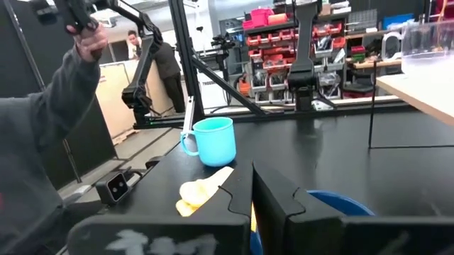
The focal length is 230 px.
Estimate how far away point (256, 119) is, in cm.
78.5
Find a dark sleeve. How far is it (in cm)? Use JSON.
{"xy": [59, 105], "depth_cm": 50.3}
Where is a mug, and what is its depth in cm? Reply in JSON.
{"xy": [213, 133], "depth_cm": 47.5}
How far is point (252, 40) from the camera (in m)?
2.467
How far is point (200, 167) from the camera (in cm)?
53.1
